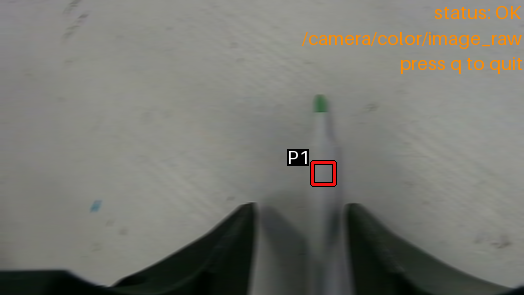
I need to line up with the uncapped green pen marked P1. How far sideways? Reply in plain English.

Roughly 9 mm to the right for the uncapped green pen marked P1.

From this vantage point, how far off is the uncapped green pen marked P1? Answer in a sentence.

It's roughly 148 mm from the lens.

